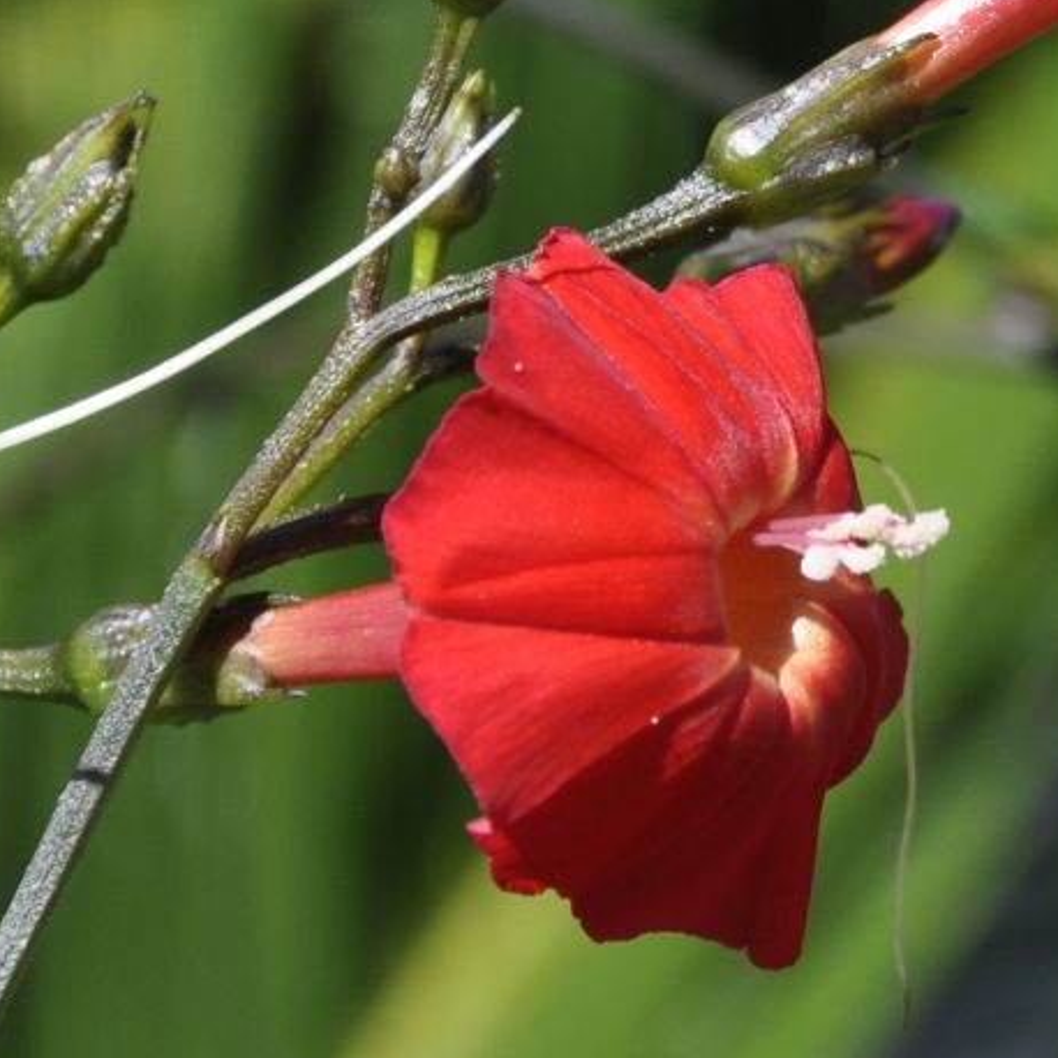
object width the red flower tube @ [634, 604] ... 2.0 centimetres
